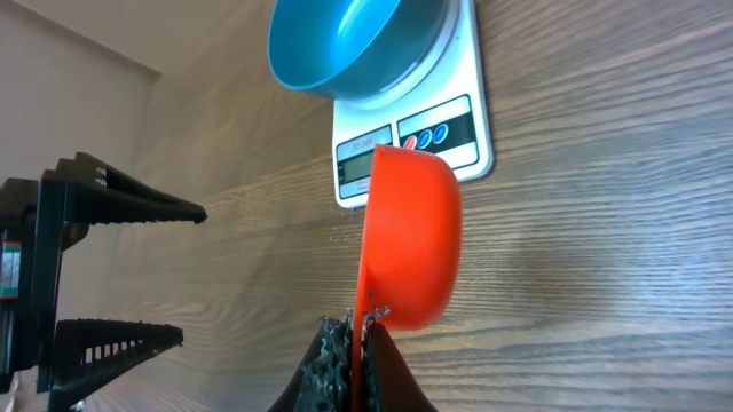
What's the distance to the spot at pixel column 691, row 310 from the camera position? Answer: 187 millimetres.
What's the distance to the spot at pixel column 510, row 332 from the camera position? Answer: 242 millimetres.
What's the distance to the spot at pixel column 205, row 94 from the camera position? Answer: 686 millimetres.
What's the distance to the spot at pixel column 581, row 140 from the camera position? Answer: 239 millimetres.
